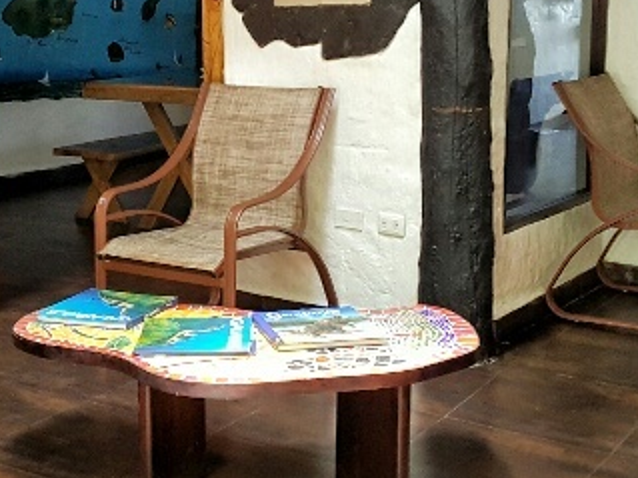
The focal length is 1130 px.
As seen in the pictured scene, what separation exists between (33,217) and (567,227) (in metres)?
3.18

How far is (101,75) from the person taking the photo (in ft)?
25.3

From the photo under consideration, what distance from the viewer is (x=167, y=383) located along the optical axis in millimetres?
2665

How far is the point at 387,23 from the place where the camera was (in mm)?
4080

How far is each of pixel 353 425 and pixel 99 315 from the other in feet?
2.47

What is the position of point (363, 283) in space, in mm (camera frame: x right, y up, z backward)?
(163, -164, -4314)

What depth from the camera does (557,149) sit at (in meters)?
4.81

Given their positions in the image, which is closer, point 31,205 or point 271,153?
point 271,153

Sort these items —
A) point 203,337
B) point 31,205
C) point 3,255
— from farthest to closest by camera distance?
point 31,205
point 3,255
point 203,337

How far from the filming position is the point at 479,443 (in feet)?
11.1

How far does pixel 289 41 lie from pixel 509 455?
73.2 inches

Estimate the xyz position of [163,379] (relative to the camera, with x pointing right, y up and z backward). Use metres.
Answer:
(-0.37, -0.33, -2.67)

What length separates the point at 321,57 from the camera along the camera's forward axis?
4293mm

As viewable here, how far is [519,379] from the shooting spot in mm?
3930

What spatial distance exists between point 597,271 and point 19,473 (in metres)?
2.91

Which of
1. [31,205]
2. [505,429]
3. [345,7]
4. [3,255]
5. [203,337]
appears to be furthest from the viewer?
[31,205]

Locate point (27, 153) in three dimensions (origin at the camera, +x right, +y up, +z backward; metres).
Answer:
(-1.91, 0.56, -7.24)

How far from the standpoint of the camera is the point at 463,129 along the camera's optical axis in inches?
155

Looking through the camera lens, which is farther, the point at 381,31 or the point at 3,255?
the point at 3,255

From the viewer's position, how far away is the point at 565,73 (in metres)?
4.81

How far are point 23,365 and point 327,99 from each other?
1.47 meters

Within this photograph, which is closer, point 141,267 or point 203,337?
point 203,337

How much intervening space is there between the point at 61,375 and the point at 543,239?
77.4 inches
